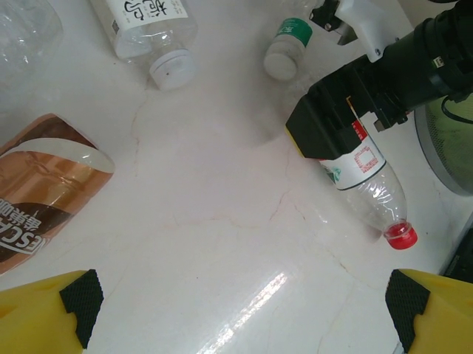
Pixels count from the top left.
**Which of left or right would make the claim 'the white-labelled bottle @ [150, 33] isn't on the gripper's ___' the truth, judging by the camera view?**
right

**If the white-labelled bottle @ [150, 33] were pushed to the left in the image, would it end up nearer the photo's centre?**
no

